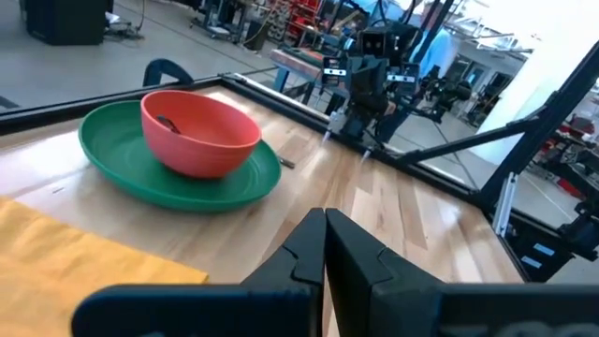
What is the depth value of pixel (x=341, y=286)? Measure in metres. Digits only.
0.081

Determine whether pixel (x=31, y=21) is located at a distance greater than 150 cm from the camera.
yes

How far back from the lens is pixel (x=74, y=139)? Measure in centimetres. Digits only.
36.8

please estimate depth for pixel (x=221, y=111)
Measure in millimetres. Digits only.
444

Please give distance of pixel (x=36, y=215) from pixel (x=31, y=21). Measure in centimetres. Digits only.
332.1

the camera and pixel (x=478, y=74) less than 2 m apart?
no

